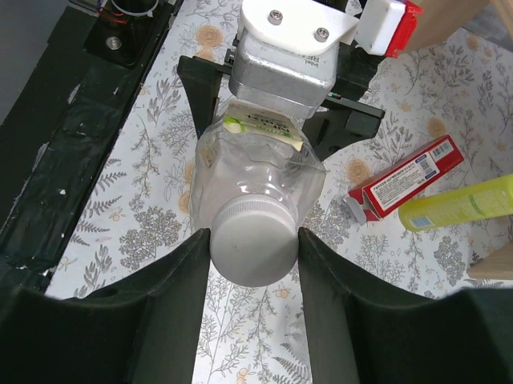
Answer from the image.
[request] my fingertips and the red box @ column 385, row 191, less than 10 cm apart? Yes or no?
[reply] No.
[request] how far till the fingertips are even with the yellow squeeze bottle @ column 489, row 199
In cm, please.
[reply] Approx. 13.7 cm.
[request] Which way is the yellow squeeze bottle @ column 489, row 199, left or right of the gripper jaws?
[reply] Right.
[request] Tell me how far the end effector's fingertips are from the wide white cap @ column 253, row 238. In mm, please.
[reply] Approx. 14 mm.
